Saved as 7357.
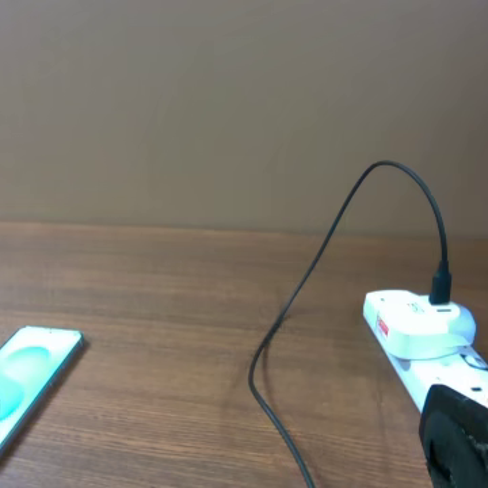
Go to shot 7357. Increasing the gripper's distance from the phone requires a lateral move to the right.
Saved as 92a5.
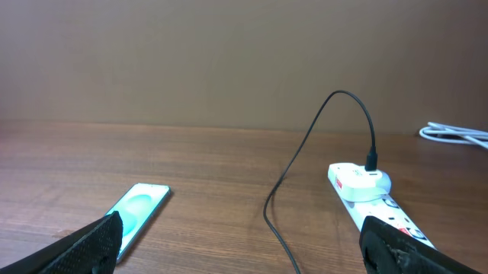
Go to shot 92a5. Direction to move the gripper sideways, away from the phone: right.
